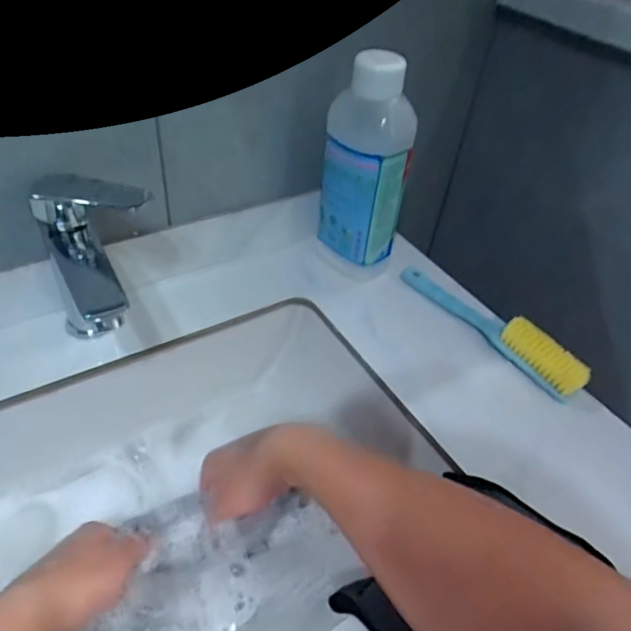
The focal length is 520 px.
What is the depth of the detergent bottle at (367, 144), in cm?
56.5
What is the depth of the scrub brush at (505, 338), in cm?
56.5
